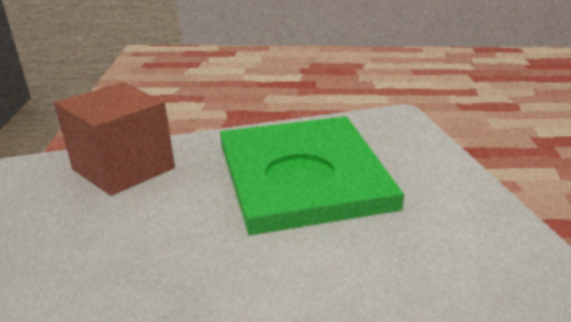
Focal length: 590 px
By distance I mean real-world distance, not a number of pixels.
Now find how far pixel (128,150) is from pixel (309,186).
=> About 10.1 cm.
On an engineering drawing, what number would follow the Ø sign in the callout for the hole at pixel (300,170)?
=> About 3.9 cm.
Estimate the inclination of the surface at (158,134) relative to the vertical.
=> About 0 degrees.
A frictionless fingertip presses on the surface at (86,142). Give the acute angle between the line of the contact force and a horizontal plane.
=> About 0 degrees.
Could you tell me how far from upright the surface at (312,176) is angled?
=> About 90 degrees.
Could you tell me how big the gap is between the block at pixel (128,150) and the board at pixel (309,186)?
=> About 3.0 cm.
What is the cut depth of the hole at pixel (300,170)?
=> About 0.4 cm.
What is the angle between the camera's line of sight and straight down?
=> About 61 degrees.
